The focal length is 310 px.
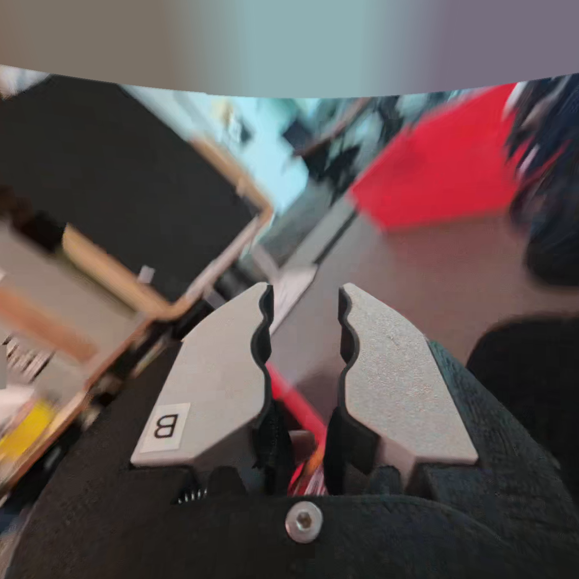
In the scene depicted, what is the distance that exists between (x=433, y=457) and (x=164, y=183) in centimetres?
65.5

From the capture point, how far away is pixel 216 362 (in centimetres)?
8.6

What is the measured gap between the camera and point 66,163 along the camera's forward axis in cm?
57.2

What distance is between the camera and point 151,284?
563 millimetres

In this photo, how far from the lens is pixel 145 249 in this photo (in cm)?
57.3

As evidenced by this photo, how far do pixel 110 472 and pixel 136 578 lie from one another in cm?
2.3

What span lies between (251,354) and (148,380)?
2.7 centimetres

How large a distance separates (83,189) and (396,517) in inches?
26.49

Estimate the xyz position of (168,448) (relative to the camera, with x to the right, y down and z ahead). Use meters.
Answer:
(-0.025, 0.034, 0.064)

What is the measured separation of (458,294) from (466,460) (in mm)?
328

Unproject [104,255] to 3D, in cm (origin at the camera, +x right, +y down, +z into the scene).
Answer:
(-31.5, -5.2, 55.2)

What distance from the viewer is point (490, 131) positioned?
52.6cm

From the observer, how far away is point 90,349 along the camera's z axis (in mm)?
2442

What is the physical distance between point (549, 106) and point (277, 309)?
0.526 m

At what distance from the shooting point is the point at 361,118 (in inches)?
106.07

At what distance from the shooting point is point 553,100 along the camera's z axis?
0.204m

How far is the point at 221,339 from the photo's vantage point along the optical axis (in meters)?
0.094

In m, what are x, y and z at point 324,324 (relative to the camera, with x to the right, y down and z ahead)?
(0.058, 0.061, 0.499)
